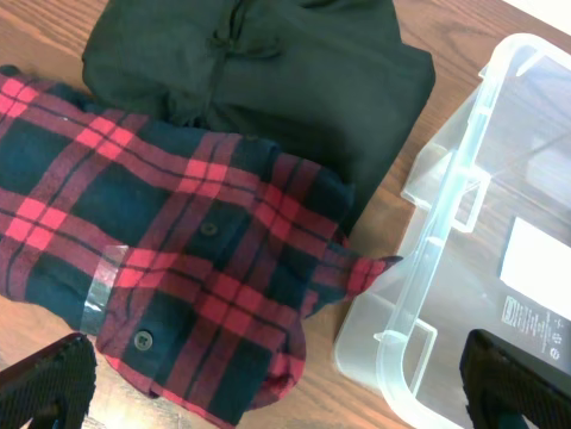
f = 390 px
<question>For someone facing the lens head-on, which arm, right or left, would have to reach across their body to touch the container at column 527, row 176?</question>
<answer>Right</answer>
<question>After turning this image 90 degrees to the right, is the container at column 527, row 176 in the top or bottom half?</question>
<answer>Bottom</answer>
